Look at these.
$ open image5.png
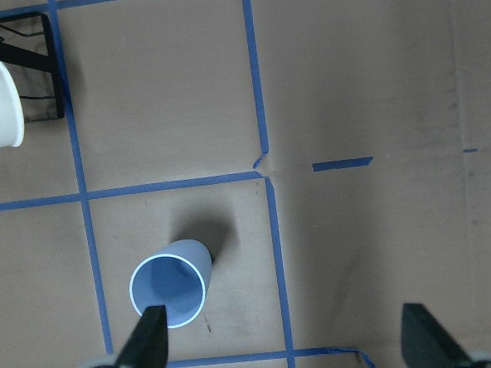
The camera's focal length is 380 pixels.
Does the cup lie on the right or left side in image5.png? Left
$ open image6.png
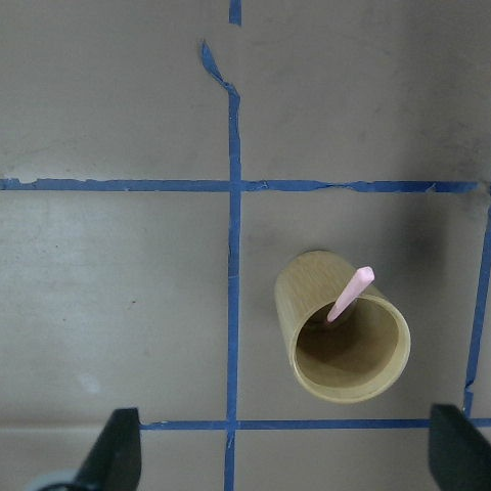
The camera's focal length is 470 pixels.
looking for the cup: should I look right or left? Right
